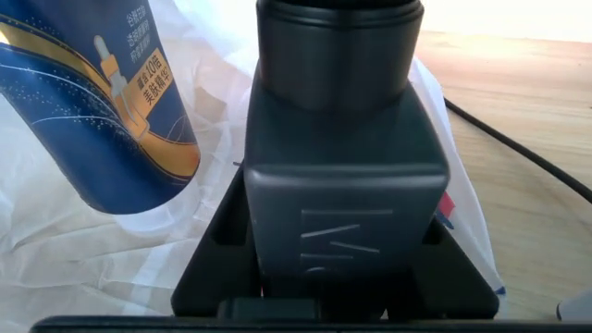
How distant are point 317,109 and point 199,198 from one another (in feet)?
0.396

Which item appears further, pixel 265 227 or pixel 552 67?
pixel 552 67

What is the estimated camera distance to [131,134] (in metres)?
0.110

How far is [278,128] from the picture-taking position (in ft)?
0.198

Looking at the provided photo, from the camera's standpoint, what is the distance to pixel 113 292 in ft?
0.431

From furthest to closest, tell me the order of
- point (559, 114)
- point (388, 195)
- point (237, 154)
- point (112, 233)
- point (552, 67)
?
point (552, 67), point (559, 114), point (237, 154), point (112, 233), point (388, 195)

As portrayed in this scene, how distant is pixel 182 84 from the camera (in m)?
0.225

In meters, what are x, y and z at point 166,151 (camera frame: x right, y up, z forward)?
(-0.055, 0.007, 0.129)

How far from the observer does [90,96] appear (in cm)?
9.3

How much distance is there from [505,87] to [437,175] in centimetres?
30.8

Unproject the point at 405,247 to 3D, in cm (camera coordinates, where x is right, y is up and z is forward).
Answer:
(2.4, -1.7, 6.5)

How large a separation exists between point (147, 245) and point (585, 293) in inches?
7.89

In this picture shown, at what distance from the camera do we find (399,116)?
0.063 metres

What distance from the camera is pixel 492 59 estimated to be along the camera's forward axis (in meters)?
0.329

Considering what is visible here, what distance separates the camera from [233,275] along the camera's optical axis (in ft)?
0.230

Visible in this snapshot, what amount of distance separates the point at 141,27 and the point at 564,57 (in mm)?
422

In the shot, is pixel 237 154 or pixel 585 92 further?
pixel 585 92
